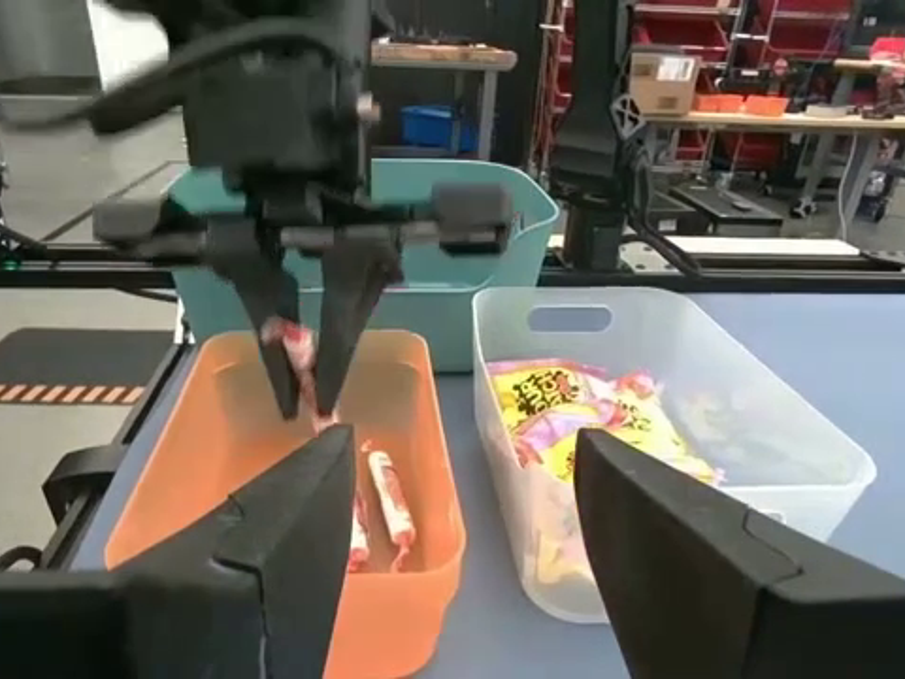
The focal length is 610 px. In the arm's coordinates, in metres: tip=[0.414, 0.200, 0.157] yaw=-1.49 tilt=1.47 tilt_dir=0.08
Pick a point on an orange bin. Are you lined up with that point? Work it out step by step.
Orange bin: pixel (227, 436)
Where the gripper would land if lowered straight down: below the picture
Offset right in the picture ≈ -0.124 m
Offset up in the picture ≈ 0.199 m
Picture right, in the arm's axes = (cos(yaw), sin(yaw)) = (cos(-1.49), sin(-1.49)) = (0.081, -0.997)
Picture up, in the arm's axes = (-sin(yaw), cos(yaw)) = (0.997, 0.081)
Move = offset right × picture right + offset up × picture up = -0.124 × (0.081, -0.997) + 0.199 × (0.997, 0.081) = (0.188, 0.140) m
New position = tip + move = (0.414, 0.200) + (0.188, 0.140) = (0.602, 0.340) m
Length of the move = √(0.188² + 0.140²) = 0.234 m
Lined up (within 0.02 m)? 0.234 ≥ 0.02, so no
